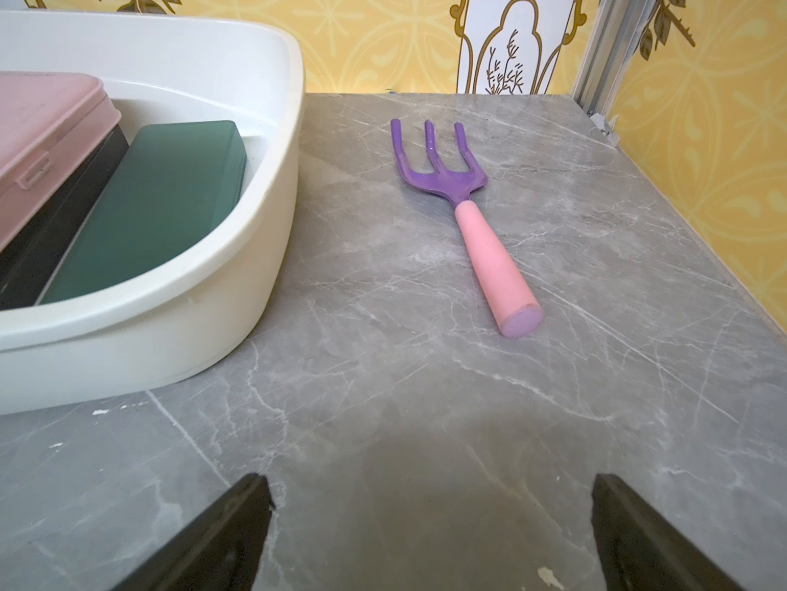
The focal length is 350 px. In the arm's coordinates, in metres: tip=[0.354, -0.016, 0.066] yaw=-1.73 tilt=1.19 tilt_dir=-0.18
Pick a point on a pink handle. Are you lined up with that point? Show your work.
Pink handle: at (514, 307)
Where the gripper would land if it went straight down: (412, 537)
Gap right in the picture: about 0.052 m
Gap up in the picture: about 0.098 m
Picture right, in the arm's axes = (cos(yaw), sin(yaw)) = (cos(-1.73), sin(-1.73)) = (-0.159, -0.987)
Picture up, in the arm's axes = (-sin(yaw), cos(yaw)) = (0.987, -0.159)
Move = gap right * picture right + gap up * picture up = 0.052 * (-0.159, -0.987) + 0.098 * (0.987, -0.159) = (0.088, -0.067) m
Target = tip + move = (0.354, -0.016) + (0.088, -0.067) = (0.442, -0.083) m
Length of the move = sqrt(0.088^2 + (-0.067)^2) = 0.111 m
Lined up (within 0.02 m)? 0.111 >= 0.02, so no
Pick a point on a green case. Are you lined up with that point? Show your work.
Green case: at (170, 194)
Where the gripper would land if it went straight down: (412, 537)
Gap right in the picture: about -0.160 m
Gap up in the picture: about 0.161 m
Picture right, in the arm's axes = (cos(yaw), sin(yaw)) = (cos(-1.73), sin(-1.73)) = (-0.159, -0.987)
Picture up, in the arm's axes = (-sin(yaw), cos(yaw)) = (0.987, -0.159)
Move = gap right * picture right + gap up * picture up = -0.160 * (-0.159, -0.987) + 0.161 * (0.987, -0.159) = (0.184, 0.132) m
Target = tip + move = (0.354, -0.016) + (0.184, 0.132) = (0.538, 0.116) m
Length of the move = sqrt(0.184^2 + 0.132^2) = 0.226 m
Lined up (within 0.02 m)? 0.226 >= 0.02, so no
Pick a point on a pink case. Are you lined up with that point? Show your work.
Pink case: at (14, 128)
Where the gripper would land if it went straight down: (412, 537)
Gap right in the picture: about -0.237 m
Gap up in the picture: about 0.169 m
Picture right, in the arm's axes = (cos(yaw), sin(yaw)) = (cos(-1.73), sin(-1.73)) = (-0.159, -0.987)
Picture up, in the arm's axes = (-sin(yaw), cos(yaw)) = (0.987, -0.159)
Move = gap right * picture right + gap up * picture up = -0.237 * (-0.159, -0.987) + 0.169 * (0.987, -0.159) = (0.204, 0.207) m
Target = tip + move = (0.354, -0.016) + (0.204, 0.207) = (0.558, 0.191) m
Length of the move = sqrt(0.204^2 + 0.207^2) = 0.291 m
Lined up (within 0.02 m)? 0.291 >= 0.02, so no
